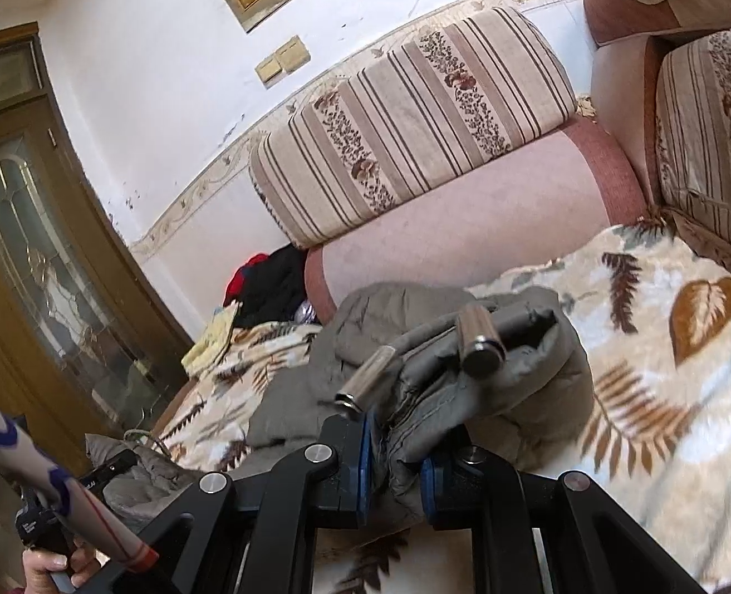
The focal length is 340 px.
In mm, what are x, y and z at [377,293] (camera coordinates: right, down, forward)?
(19, -6, 548)

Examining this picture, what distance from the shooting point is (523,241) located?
0.60m

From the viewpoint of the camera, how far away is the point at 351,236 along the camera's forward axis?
0.79m

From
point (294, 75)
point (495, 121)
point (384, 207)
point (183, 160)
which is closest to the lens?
point (495, 121)

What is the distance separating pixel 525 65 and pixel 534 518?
765mm

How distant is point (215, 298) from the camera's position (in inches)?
53.73

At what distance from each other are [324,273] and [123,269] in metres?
1.05

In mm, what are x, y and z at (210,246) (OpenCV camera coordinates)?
(-601, -194, 1224)

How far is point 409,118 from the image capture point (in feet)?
2.13

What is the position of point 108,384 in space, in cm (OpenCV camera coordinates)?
(-102.8, 34.2, 104.9)

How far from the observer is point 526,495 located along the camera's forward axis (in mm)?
63

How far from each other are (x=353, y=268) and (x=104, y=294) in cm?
113.1

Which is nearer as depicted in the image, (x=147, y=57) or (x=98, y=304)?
(x=147, y=57)

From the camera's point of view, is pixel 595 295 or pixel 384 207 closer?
pixel 595 295

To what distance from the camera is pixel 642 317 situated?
335 mm

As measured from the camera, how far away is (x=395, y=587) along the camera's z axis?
0.22m

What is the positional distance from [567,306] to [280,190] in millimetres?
664

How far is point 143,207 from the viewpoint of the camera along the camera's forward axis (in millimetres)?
1230

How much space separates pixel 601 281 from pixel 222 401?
34.47 inches

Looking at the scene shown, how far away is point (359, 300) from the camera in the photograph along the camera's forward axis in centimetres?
55.1

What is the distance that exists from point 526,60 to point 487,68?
87 mm

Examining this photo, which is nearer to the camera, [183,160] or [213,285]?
[183,160]

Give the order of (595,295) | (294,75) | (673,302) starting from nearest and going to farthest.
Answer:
(673,302), (595,295), (294,75)
